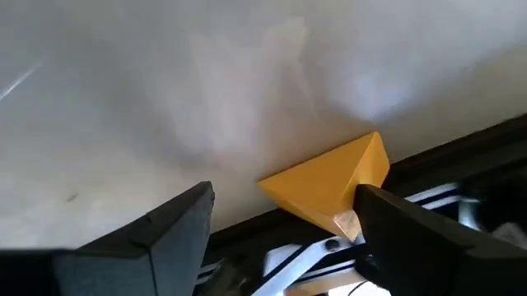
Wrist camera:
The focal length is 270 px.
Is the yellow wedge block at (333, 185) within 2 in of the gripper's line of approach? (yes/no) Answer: yes
